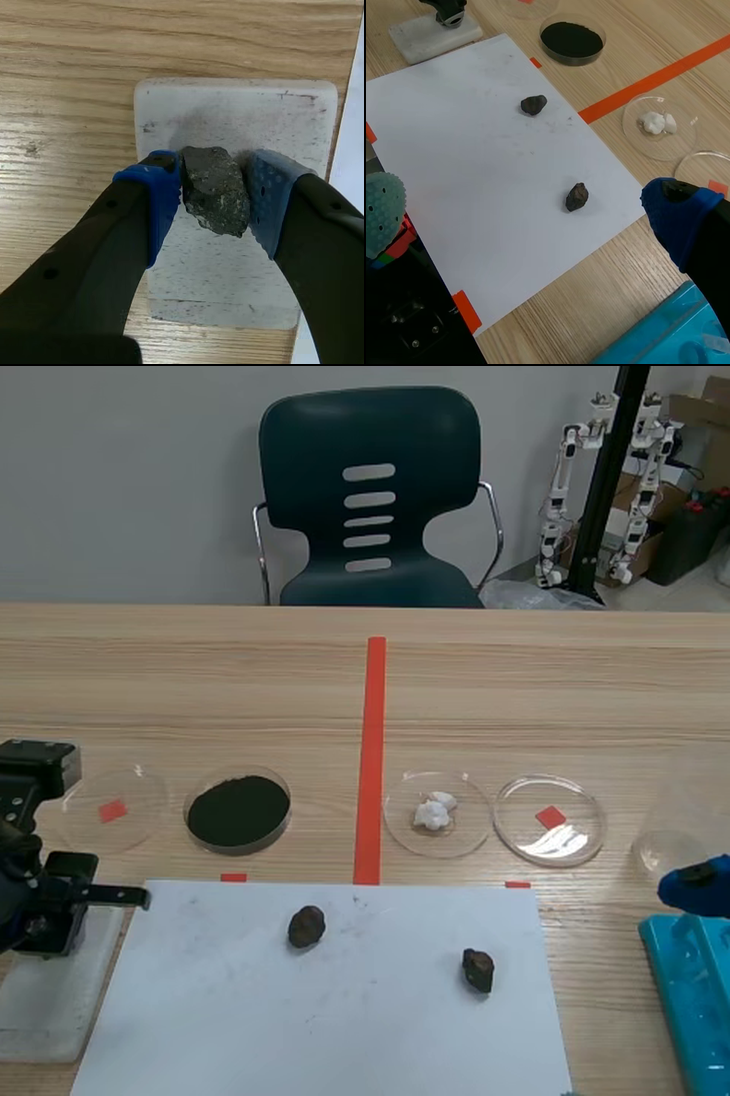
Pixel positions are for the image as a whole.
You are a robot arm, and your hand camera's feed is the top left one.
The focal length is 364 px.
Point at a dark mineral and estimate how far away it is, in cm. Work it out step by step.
Location: (214, 192)
Edges: (183, 194), (245, 189)
Span in pixels = √((245 − 183)² + (194 − 189)²) = 62 px
Actual span ≈ 2.1 cm
Distance = focal length × actual span ÷ span in pixels = 364 × 2.1 ÷ 62 = 12.3 cm
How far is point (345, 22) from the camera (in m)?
0.11
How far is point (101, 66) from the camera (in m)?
0.12
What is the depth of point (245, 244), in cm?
12.9
